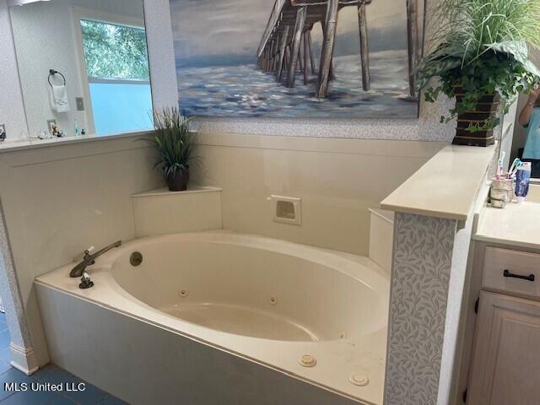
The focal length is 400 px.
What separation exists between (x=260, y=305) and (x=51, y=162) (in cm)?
138

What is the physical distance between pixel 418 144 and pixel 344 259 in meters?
0.69

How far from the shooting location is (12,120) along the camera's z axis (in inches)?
134

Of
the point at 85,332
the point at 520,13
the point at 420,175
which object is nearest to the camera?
the point at 420,175

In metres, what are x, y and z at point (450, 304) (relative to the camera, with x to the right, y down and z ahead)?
(0.44, 0.25, 0.99)

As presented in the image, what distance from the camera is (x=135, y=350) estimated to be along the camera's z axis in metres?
1.70

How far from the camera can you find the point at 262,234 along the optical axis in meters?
2.53

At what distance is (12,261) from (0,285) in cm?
20

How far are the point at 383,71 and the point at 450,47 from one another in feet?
1.42

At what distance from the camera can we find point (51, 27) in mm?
3299

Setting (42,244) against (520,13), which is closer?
(520,13)

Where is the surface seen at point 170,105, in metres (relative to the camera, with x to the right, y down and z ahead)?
(-0.68, -0.66, 2.76)

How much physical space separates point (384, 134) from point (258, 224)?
954mm

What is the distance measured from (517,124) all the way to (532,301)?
896 millimetres

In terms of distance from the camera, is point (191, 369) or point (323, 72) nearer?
point (191, 369)

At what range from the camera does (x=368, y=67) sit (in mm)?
1938

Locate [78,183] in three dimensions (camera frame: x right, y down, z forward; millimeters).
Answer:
(-1054, -105, 2229)

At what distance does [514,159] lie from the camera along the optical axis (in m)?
1.83

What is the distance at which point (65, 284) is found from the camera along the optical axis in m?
1.98

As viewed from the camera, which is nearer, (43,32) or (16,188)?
(16,188)

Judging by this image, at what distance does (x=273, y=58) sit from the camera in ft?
7.26

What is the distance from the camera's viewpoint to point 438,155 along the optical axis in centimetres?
150

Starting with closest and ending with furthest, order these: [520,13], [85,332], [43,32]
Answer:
[520,13] → [85,332] → [43,32]
